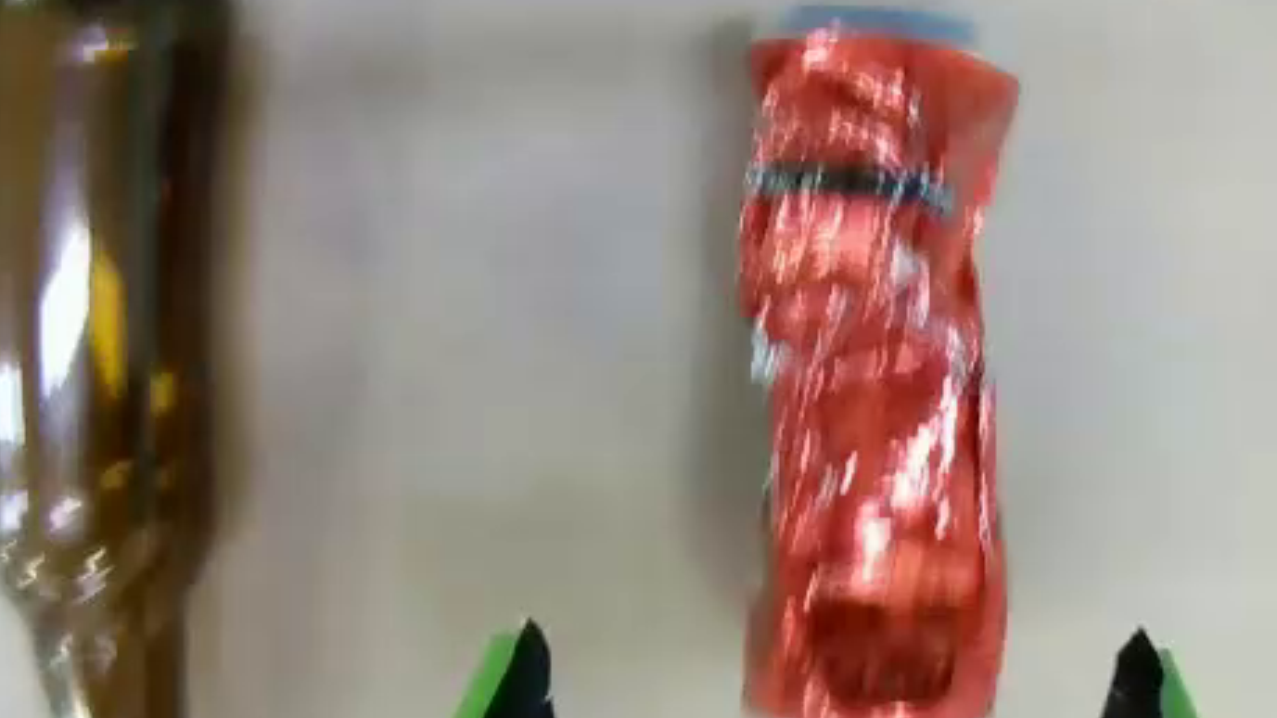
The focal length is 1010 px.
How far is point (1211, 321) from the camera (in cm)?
21.9
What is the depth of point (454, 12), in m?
0.188
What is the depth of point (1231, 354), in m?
0.221
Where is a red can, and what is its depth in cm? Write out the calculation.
Location: (869, 379)
Opposite edges: (760, 382), (991, 387)
Size in the image = √((991 − 760)² + (387 − 382)²) = 231 px
Real size ≈ 4.1 cm
Distance from the camera = focal length × real size ÷ size in the image = 1010 × 4.1 ÷ 231 = 17.9 cm
